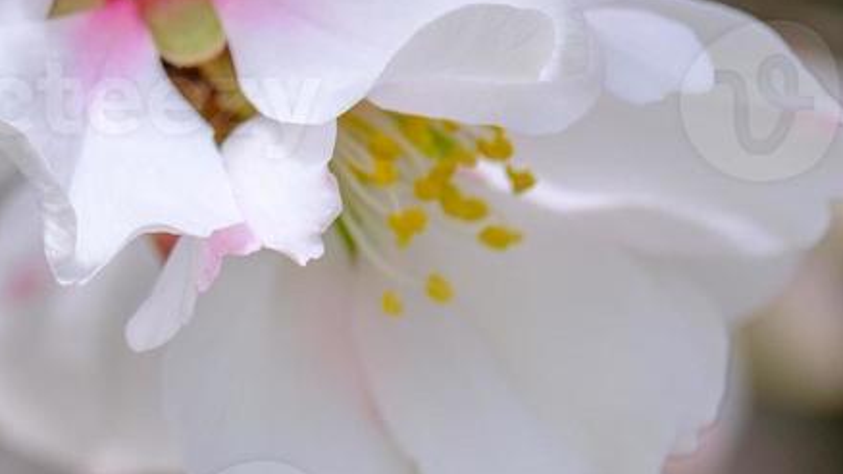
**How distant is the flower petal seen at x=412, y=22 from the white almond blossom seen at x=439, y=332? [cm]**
It's about 2 centimeters.

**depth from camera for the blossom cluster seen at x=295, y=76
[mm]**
165 millimeters or so.

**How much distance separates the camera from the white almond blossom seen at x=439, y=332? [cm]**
About 18 centimeters.

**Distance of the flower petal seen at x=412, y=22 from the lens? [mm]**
164 millimeters.

